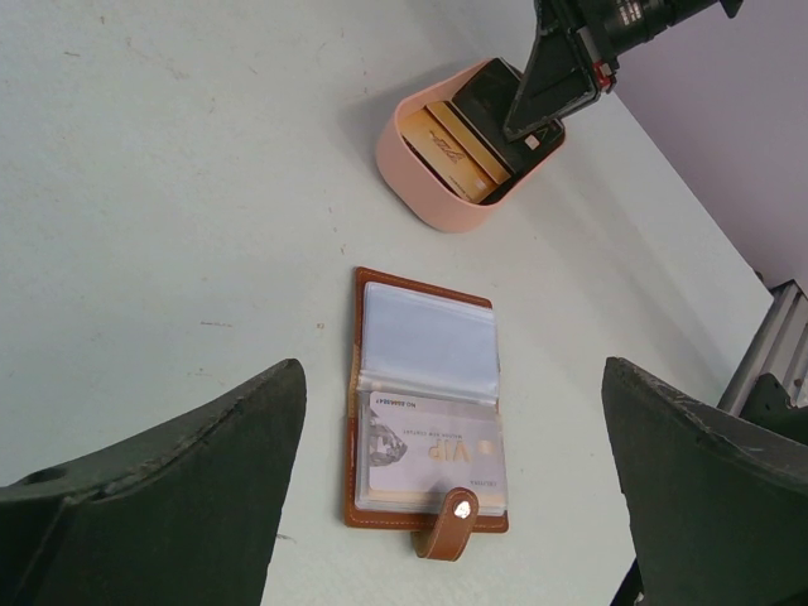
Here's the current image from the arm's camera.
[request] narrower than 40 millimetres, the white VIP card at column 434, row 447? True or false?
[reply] false
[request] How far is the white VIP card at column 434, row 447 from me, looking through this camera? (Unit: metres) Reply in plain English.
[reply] The z-distance from the camera to the white VIP card at column 434, row 447 is 0.312 metres.
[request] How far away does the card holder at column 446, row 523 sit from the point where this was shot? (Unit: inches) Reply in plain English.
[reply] The range from the camera to the card holder at column 446, row 523 is 11.2 inches.
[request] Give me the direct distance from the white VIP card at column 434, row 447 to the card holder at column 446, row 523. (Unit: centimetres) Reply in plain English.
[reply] The card holder at column 446, row 523 lies at a distance from the white VIP card at column 434, row 447 of about 4.3 centimetres.
